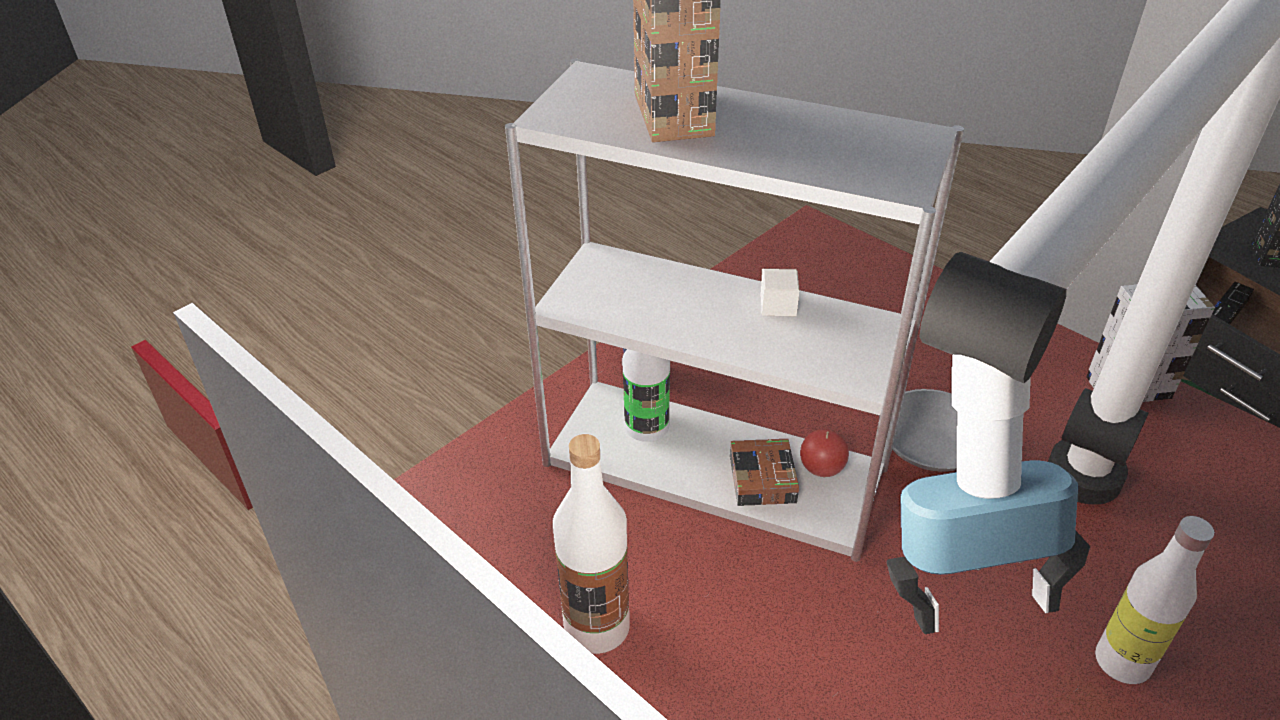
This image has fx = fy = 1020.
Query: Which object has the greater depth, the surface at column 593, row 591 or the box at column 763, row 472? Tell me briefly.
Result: Farther: the box at column 763, row 472
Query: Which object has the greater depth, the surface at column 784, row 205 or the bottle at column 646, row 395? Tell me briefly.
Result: Farther: the surface at column 784, row 205
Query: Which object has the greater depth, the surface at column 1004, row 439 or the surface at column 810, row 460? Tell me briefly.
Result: Farther: the surface at column 810, row 460
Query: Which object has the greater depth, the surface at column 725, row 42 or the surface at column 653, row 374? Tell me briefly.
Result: Farther: the surface at column 725, row 42
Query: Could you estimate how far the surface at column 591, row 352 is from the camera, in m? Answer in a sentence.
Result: The camera is 1.42 metres from the surface at column 591, row 352.
